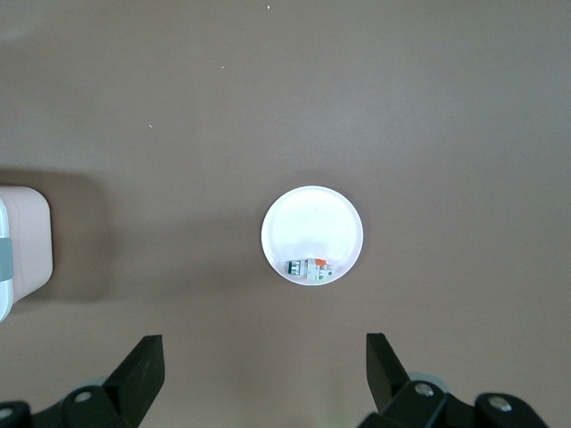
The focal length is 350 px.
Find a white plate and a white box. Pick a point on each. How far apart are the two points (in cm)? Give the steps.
White plate: at (312, 223), depth ≈ 64.0 cm
White box: at (24, 209), depth ≈ 56.9 cm
Gap across the image ≈ 48.5 cm
Depth gap = 64.0 - 56.9 = 7.1 cm
Straight-line distance = √(gap across the image² + depth gap²) = √(48.5² + 7.1²) = 49.0 cm
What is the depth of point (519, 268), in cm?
64.3
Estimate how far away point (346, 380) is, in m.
0.684
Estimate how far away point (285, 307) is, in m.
0.667
